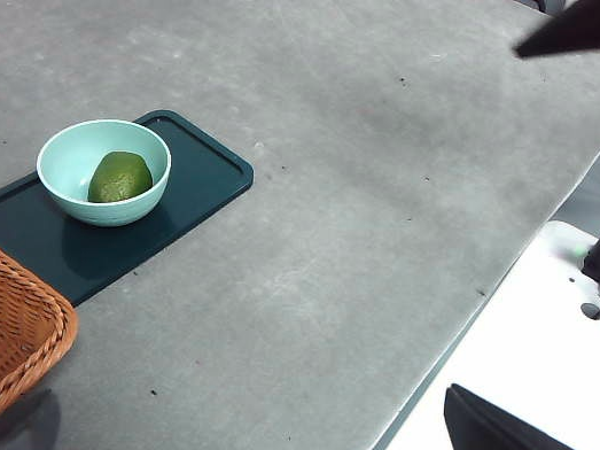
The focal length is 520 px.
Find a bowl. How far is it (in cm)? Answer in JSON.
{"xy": [68, 154], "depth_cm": 51.7}
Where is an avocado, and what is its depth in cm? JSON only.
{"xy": [121, 175], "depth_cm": 50.8}
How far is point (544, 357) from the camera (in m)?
0.467
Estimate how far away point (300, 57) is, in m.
0.735
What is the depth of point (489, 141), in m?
0.651
